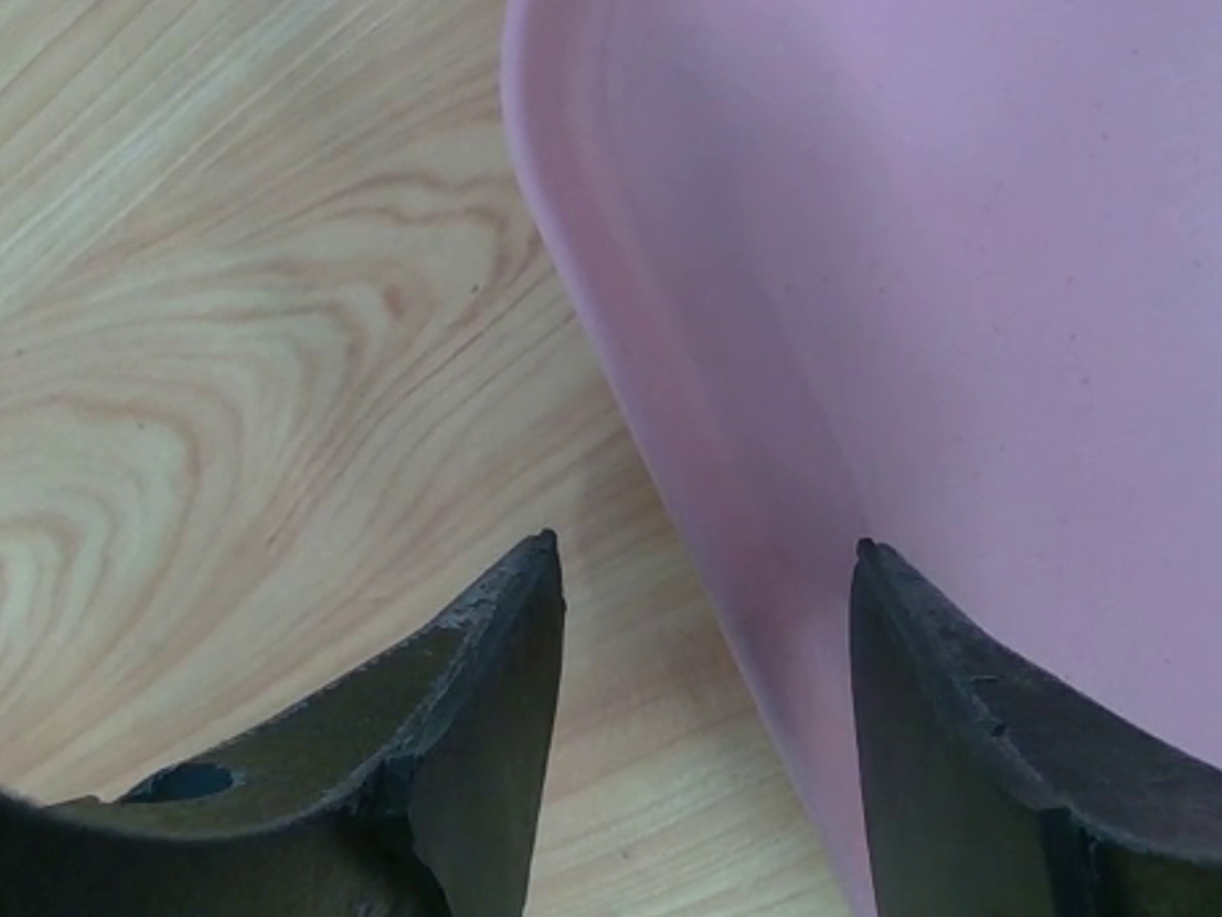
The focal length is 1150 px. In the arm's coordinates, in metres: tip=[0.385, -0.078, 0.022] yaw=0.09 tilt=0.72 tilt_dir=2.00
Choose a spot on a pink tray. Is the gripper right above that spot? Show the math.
Pink tray: pixel (1170, 155)
Spot straight below the gripper: (713, 556)
Offset right in the image ≈ 0.052 m
Offset up in the image ≈ 0.053 m
Image right, in the arm's axes = (cos(yaw), sin(yaw)) = (cos(0.09), sin(0.09)) = (0.996, 0.090)
Image up, in the arm's axes = (-sin(yaw), cos(yaw)) = (-0.090, 0.996)
Move = offset right * image right + offset up * image up = 0.052 * (0.996, 0.090) + 0.053 * (-0.090, 0.996) = (0.047, 0.057) m
Goal = tip + move = (0.385, -0.078) + (0.047, 0.057) = (0.432, -0.021) m
Distance to move = sqrt(0.047^2 + 0.057^2) = 0.074 m
Lined up (within 0.02 m)? 0.074 >= 0.02, so no
